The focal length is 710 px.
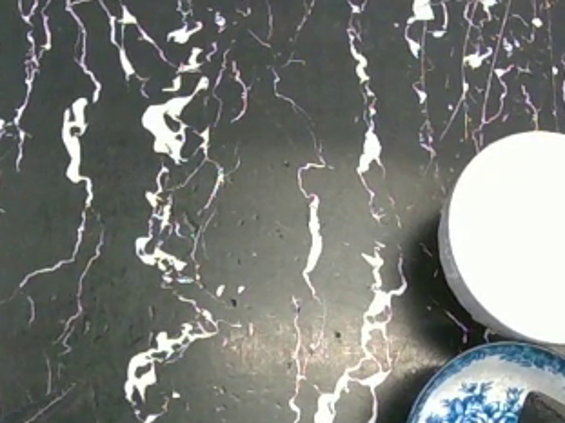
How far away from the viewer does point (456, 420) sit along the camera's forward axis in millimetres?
389

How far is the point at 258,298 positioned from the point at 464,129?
0.565 feet

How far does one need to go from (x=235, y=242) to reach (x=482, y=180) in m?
0.144

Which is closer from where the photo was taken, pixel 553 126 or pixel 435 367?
pixel 435 367

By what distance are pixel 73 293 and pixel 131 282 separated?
33 mm

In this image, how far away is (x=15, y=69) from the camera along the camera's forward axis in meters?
0.440

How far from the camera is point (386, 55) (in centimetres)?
47.1

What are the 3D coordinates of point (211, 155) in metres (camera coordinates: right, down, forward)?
(-0.042, -0.033, 0.436)

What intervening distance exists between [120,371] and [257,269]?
3.79 inches

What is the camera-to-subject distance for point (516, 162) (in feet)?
1.265

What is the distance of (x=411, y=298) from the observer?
422mm

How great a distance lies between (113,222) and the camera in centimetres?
41.7

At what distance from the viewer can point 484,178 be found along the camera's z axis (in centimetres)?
38.0

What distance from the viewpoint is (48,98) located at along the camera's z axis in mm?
436

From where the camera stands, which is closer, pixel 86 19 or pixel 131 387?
pixel 131 387

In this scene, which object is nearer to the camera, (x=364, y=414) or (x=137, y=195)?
(x=364, y=414)

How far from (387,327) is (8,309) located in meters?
0.215

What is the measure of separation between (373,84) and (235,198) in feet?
0.385

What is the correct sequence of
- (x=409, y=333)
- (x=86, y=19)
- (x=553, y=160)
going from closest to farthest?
1. (x=553, y=160)
2. (x=409, y=333)
3. (x=86, y=19)

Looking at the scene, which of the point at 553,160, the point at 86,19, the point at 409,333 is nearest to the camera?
the point at 553,160

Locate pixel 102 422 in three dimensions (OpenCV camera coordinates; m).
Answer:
(-0.098, 0.115, 0.381)

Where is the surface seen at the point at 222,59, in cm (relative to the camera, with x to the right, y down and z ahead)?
(-3.6, -9.3, 45.7)

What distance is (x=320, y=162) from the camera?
44.3 centimetres
